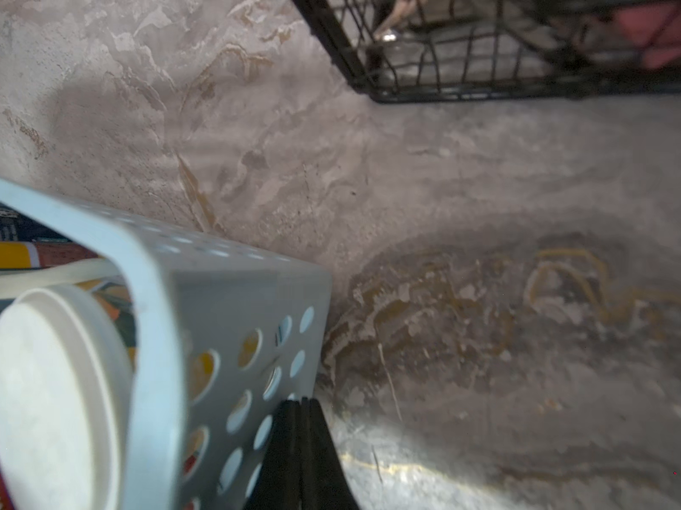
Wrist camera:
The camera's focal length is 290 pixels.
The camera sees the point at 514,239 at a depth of 9.8cm.
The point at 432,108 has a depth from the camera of 10.3cm.
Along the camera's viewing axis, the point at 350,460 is 12.6cm out.
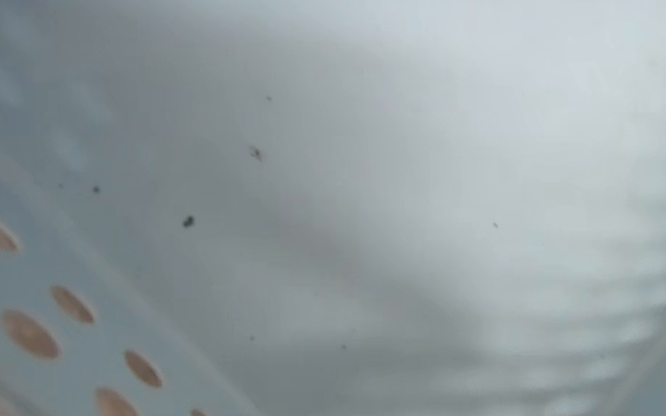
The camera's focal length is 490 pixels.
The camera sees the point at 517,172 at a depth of 11.6cm.
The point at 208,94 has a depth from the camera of 10.7cm.
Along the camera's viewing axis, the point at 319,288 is 11.3cm out.
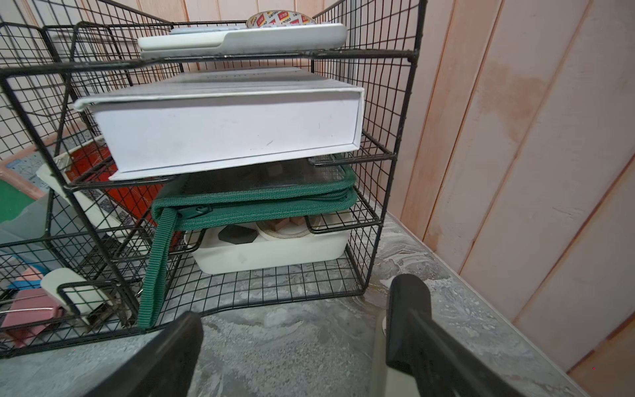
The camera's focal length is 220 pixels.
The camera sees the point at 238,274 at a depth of 26.8cm.
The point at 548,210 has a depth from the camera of 21.6cm.
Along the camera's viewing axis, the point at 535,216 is 22.6cm out.
